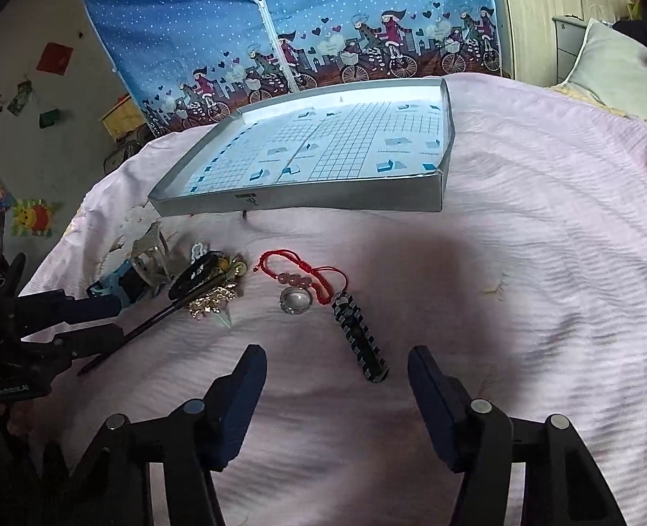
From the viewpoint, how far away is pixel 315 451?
11.3 cm

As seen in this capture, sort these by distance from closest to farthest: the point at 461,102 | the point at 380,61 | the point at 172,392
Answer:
the point at 172,392 < the point at 461,102 < the point at 380,61

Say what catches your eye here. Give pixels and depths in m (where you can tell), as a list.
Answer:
- pink sheet [551,252]: 0.144 m
- beaded bracelet [359,338]
- curtain [295,23]

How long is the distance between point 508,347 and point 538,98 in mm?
328

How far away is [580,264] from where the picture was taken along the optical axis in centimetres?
12.8

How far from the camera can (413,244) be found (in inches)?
7.24

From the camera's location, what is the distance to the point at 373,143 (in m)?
0.282

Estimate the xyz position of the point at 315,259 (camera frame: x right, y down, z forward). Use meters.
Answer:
(-0.005, -0.003, 0.204)

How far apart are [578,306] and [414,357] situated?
110 millimetres

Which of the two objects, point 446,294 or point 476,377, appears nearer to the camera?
point 476,377

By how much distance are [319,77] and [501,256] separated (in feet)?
3.195

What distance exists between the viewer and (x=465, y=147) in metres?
0.232

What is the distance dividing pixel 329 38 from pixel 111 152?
1.298 metres

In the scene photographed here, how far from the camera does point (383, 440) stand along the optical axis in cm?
10.8

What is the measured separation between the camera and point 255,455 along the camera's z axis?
0.382ft

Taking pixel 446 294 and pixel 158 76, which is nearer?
pixel 446 294

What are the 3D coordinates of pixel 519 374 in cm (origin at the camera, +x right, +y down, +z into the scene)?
(9.4, 5.2, 10.6)

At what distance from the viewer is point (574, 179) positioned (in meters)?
0.157
